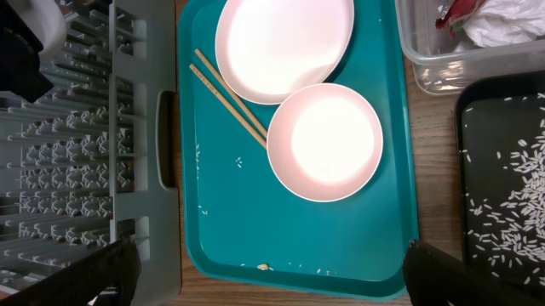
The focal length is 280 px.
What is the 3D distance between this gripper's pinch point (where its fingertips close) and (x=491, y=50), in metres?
0.20

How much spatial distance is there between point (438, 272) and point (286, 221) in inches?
10.81

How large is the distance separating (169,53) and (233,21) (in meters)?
0.12

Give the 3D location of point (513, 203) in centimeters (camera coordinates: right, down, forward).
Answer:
(21.7, 4.6, 24.3)

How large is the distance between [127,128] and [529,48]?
0.41 m

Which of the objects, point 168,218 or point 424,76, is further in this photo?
point 168,218

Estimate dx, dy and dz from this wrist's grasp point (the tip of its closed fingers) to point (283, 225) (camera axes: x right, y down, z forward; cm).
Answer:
(1.8, 5.8, 25.0)

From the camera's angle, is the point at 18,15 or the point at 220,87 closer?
the point at 18,15

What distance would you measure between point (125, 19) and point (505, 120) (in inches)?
18.14

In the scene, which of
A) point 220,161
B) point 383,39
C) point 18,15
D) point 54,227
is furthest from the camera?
point 54,227

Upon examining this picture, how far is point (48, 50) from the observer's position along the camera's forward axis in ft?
0.80

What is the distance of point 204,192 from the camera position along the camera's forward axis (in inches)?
15.94

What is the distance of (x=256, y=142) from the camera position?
1.206 ft

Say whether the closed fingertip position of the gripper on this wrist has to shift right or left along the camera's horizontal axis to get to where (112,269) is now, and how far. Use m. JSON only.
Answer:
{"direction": "left", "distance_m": 0.046}

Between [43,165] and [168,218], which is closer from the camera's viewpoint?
[168,218]

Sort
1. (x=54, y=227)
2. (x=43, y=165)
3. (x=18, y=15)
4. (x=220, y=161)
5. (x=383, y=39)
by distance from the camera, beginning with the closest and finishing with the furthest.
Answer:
1. (x=18, y=15)
2. (x=383, y=39)
3. (x=220, y=161)
4. (x=54, y=227)
5. (x=43, y=165)

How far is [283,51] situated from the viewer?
352mm

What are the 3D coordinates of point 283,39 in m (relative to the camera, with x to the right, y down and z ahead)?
(0.017, -0.144, 0.353)

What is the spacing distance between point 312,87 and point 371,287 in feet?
0.73

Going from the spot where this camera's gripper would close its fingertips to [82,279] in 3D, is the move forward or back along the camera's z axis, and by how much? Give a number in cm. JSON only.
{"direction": "back", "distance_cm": 2.7}

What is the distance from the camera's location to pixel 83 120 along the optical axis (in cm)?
47.5

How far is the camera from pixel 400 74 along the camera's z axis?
280mm

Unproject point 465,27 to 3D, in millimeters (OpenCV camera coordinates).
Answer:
(175, -112, 246)

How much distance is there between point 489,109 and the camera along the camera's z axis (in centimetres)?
25.4

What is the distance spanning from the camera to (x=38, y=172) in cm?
59.7

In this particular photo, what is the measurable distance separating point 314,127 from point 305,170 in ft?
0.17

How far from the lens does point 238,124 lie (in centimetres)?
38.3
